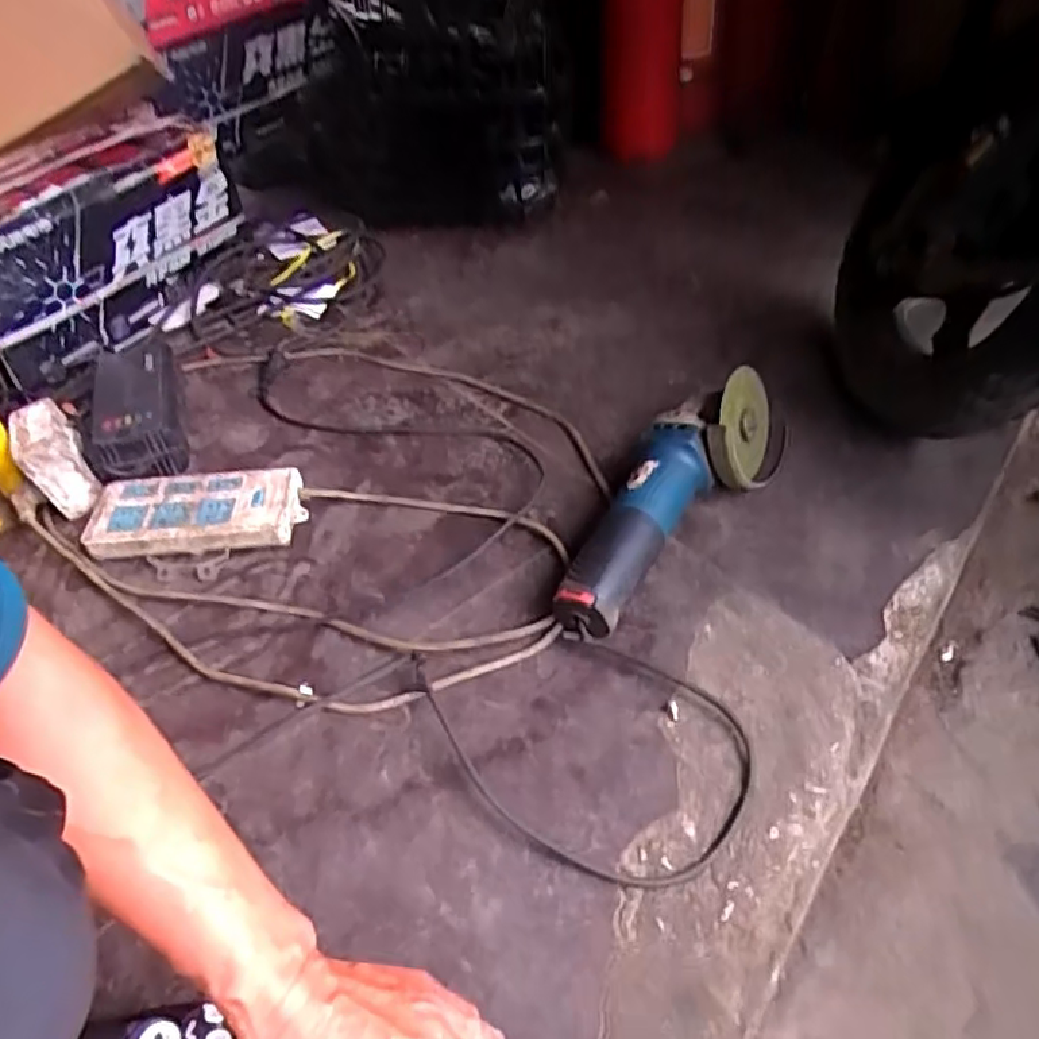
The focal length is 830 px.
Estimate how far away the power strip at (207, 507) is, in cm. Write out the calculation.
Endpoints: (83, 528), (308, 513)
Real span: about 21.3 cm
Span in pixels = sqrt((308 - 83)^2 + (528 - 513)^2) = 225 px
Distance = focal length * real span / span in pixels = 830 * 21.3 / 225 = 78.6 cm
